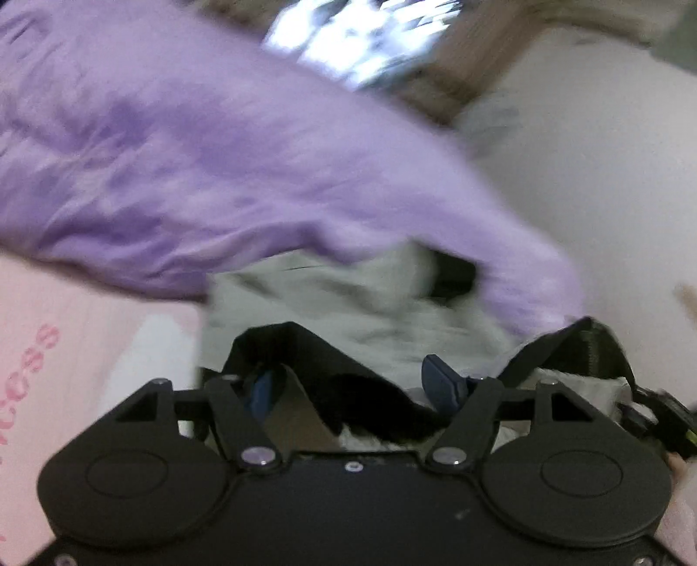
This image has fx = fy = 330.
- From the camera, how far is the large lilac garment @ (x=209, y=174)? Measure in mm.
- 346 millimetres.
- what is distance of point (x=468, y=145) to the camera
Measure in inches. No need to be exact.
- 85 inches.
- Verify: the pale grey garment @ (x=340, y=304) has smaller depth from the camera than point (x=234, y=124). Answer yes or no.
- Yes.
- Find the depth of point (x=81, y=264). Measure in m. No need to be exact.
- 0.22 metres.
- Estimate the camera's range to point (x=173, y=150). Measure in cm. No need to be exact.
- 33 centimetres.
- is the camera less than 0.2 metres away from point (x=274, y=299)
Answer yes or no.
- No.
